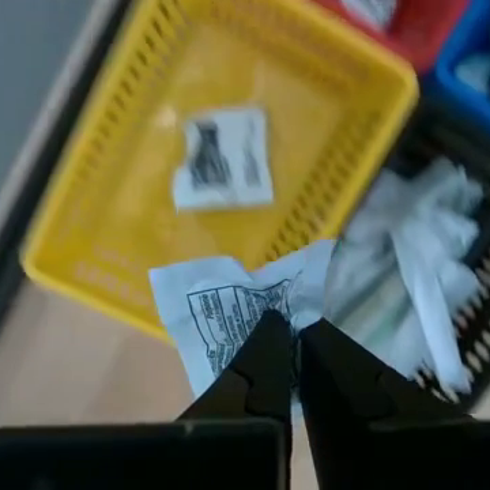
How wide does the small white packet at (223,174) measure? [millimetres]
42

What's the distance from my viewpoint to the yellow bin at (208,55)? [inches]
8.6

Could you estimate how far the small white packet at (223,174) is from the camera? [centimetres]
22.6

